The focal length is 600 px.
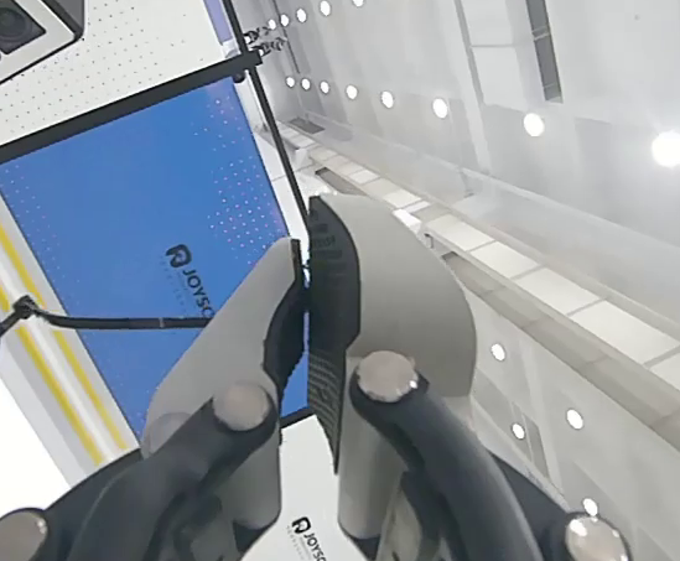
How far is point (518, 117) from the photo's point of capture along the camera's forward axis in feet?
17.401

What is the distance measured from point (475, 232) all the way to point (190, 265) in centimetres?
482.5

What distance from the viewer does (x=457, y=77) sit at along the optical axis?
5.663m

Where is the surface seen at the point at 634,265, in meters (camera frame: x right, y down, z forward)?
(2.319, -0.080, 4.879)

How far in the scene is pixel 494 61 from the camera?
5169mm

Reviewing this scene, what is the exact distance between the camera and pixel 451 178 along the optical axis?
6.471m

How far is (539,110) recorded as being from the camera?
505.4 centimetres

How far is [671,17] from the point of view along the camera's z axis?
3615 mm

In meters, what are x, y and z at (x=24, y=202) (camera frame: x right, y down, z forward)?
(-0.810, -0.184, 1.510)

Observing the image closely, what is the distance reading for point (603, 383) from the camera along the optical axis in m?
5.109

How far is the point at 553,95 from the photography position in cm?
487.8

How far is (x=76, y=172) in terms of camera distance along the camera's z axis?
4.955 ft

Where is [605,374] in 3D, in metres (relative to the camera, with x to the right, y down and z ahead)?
(2.153, 0.807, 5.160)
